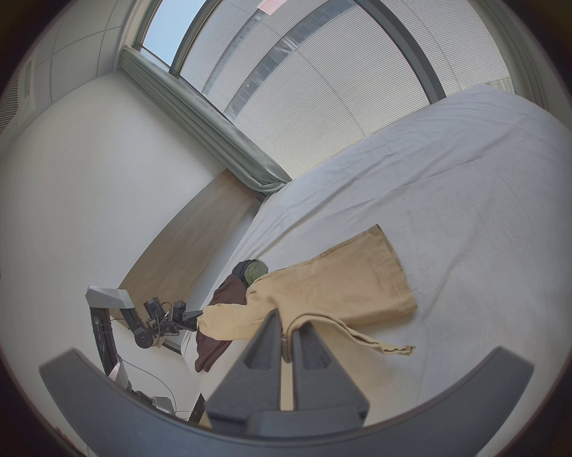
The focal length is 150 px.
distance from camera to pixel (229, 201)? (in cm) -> Its depth is about 125.7 centimetres.
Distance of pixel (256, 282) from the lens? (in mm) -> It's roughly 546 millimetres from the lens.
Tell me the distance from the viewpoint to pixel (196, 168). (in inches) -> Its depth is about 46.1 inches.
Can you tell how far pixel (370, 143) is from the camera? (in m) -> Depth: 0.737 metres.
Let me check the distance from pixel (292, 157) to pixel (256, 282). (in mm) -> Roughly 1094 millimetres.
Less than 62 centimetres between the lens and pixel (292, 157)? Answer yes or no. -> no
